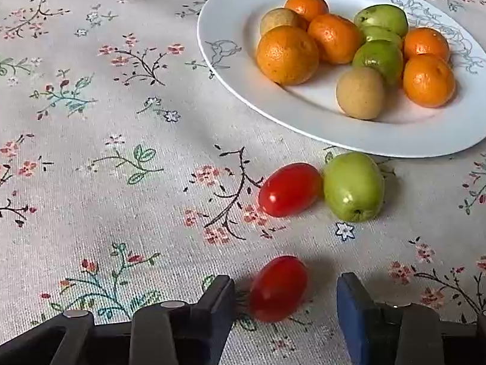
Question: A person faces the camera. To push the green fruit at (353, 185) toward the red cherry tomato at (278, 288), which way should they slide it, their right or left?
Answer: right

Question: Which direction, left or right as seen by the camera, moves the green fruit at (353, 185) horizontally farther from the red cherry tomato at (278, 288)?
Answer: right

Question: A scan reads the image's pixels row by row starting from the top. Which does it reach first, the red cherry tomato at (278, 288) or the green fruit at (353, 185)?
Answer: the green fruit

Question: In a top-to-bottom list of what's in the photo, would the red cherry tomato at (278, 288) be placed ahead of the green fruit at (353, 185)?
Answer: no

